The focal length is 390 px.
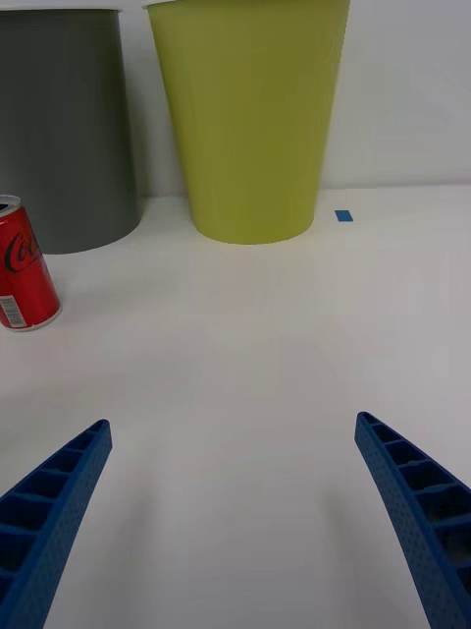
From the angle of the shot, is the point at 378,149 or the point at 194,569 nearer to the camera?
the point at 194,569

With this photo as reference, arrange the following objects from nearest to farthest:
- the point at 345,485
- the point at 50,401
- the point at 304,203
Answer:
1. the point at 345,485
2. the point at 50,401
3. the point at 304,203

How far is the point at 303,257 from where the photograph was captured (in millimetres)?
422

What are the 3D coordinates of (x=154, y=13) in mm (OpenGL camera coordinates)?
(-71, 271, -342)

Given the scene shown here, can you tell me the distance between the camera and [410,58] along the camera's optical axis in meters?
0.49

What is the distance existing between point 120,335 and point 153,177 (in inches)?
13.37

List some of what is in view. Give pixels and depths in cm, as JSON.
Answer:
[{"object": "light green bin", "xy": [251, 119], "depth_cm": 36.3}, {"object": "gray bin", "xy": [64, 129], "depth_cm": 37.8}, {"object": "red can", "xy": [25, 264], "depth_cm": 31.0}]

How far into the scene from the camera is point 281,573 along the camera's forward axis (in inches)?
7.04

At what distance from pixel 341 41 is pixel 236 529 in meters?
0.42

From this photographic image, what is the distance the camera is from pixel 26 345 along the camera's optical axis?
0.32 m

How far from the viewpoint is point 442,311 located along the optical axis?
33.3 cm

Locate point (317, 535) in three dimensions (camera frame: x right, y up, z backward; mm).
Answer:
(42, -110, -192)

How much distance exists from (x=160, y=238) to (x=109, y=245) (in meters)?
0.06

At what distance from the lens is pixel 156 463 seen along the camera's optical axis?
8.99 inches

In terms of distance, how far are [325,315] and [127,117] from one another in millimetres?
327

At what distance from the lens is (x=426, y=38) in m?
0.47

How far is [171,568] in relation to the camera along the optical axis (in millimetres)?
183
